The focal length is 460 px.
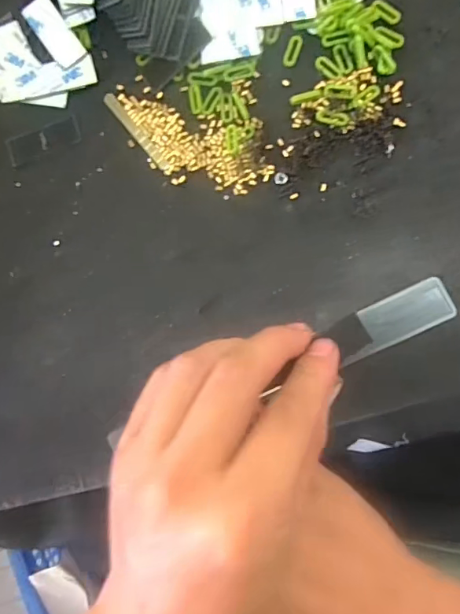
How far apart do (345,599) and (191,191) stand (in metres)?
0.238

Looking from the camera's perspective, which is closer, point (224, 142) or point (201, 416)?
point (201, 416)

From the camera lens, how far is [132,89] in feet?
0.987

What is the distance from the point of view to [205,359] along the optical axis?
7.56 inches

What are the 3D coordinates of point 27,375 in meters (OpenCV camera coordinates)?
(-0.137, 0.046, 0.310)

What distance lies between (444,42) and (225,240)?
0.593 feet

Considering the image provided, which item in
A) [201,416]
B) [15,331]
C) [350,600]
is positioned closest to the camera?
[201,416]

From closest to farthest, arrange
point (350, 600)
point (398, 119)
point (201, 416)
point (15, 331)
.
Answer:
point (201, 416)
point (350, 600)
point (398, 119)
point (15, 331)

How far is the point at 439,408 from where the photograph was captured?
39.6 centimetres

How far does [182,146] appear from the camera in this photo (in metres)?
0.297

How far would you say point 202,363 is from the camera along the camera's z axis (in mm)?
190

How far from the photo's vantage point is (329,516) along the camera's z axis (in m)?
0.242

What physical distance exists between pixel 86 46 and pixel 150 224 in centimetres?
12.5

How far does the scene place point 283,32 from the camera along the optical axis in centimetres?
29.2

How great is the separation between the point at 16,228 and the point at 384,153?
0.245 m

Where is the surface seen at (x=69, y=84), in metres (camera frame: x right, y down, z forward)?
(-0.106, -0.146, 0.297)

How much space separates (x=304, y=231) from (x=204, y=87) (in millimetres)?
114

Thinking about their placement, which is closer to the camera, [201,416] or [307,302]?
[201,416]

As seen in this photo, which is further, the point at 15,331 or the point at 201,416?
the point at 15,331

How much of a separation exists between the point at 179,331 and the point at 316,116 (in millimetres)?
160

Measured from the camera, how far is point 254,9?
0.287m

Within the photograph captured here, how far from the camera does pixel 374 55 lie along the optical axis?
11.18 inches

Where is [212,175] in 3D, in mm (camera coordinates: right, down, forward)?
(-11, -84, 295)
